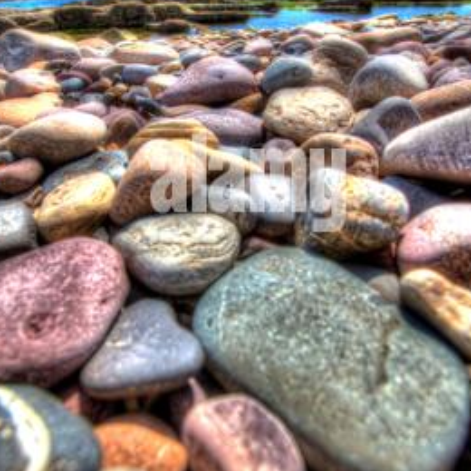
Q1. I'd like the distance from the camera to the speckled stone at [365, 386].
a. 0.476 meters
b. 0.319 meters
A1. b. 0.319 meters

